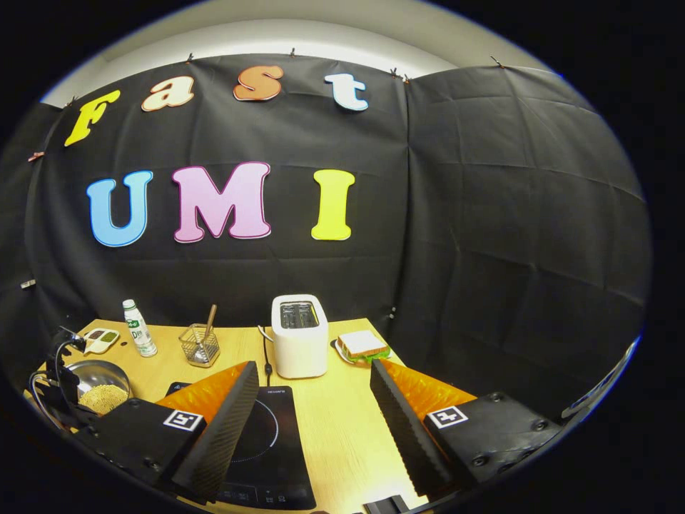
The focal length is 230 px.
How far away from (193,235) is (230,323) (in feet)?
1.444

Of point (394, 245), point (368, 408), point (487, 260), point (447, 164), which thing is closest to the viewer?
point (368, 408)

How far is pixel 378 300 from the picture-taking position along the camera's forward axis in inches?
42.46

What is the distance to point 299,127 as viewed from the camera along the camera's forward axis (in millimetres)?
765

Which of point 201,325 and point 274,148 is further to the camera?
point 274,148

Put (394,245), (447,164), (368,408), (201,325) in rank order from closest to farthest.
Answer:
(368,408) → (201,325) → (447,164) → (394,245)

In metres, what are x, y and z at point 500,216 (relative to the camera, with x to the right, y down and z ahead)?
(0.587, -0.169, 0.686)

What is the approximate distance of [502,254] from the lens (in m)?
0.687

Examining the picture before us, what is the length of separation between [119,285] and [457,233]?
1.411 m

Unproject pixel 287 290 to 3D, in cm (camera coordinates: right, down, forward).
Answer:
(-21.9, 15.3, 90.4)

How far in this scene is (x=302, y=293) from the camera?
3.053ft

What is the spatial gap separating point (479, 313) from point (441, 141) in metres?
0.828

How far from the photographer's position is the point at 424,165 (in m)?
0.937

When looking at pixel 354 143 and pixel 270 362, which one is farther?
pixel 354 143

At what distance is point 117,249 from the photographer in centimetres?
57.4

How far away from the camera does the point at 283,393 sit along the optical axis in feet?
1.269

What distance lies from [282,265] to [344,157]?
561 millimetres

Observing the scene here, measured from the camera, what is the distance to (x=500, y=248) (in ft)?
2.277

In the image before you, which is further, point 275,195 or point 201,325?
point 275,195

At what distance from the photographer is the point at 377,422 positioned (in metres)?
0.347

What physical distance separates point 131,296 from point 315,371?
82.9 cm

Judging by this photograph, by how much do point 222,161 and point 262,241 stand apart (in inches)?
14.97

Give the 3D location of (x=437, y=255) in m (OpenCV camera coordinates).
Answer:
(0.404, -0.007, 0.923)
